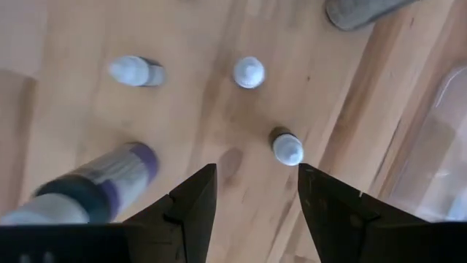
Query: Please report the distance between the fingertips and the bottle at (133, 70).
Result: 8.8 cm
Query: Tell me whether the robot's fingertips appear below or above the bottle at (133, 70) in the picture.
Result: below
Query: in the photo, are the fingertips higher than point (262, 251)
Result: yes
